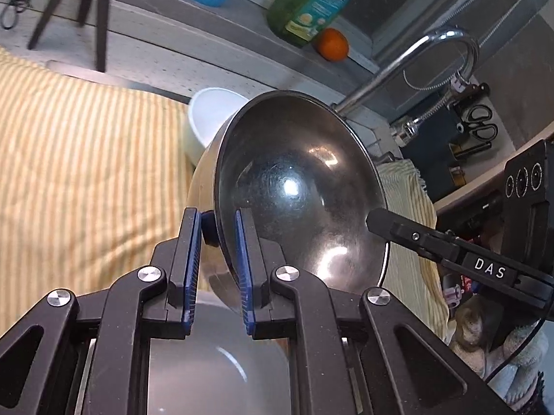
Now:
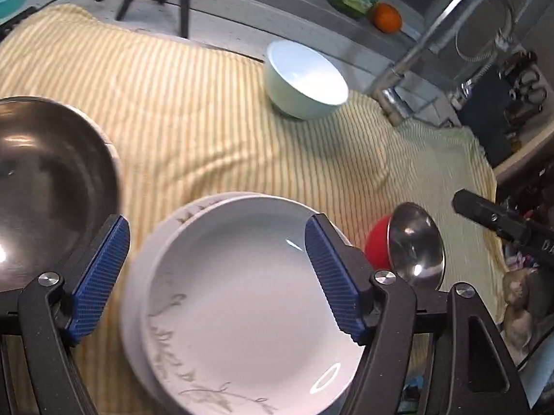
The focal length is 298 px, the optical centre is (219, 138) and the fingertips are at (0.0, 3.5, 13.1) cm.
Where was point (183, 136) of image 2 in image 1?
[89, 213]
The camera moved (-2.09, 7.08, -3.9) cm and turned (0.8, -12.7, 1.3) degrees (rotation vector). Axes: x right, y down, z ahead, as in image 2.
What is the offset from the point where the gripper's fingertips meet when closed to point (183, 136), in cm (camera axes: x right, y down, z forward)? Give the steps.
Match in image 1: (89, 213)
Lens distortion: too large to triangulate
Depth ≈ 28.3 cm
Right of the camera = (x - centre x) * depth / focal length = (183 - 219) * 28.3 / 298 = -3.4 cm
Down from the camera = (y - centre y) * depth / focal length = (136 - 138) * 28.3 / 298 = -0.2 cm
Offset = (right, down, depth) - fingertips = (-3.4, -0.2, 28.3) - (0.0, 3.5, 13.1) = (-3.4, -3.7, 15.2) cm
Is that point where the fingertips would close? no
